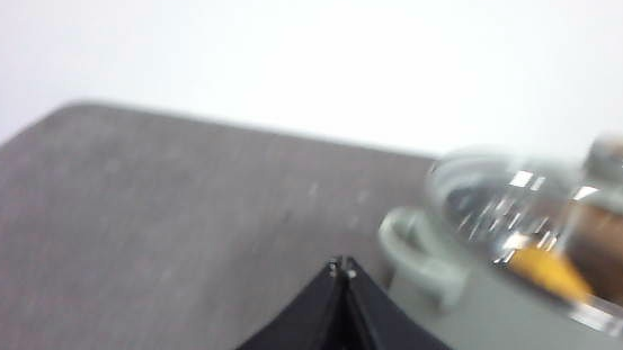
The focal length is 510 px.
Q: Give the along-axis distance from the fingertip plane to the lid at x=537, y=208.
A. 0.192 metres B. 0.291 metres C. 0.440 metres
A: B. 0.291 metres
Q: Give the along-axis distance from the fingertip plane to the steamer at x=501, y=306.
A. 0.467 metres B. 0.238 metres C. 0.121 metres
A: C. 0.121 metres
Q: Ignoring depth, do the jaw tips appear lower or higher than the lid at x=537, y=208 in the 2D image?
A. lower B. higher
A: A. lower
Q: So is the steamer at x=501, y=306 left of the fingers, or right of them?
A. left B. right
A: B. right
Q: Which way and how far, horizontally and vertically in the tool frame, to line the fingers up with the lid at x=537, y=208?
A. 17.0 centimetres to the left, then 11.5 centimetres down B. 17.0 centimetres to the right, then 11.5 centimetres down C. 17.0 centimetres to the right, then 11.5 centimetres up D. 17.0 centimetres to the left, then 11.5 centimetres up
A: B. 17.0 centimetres to the right, then 11.5 centimetres down
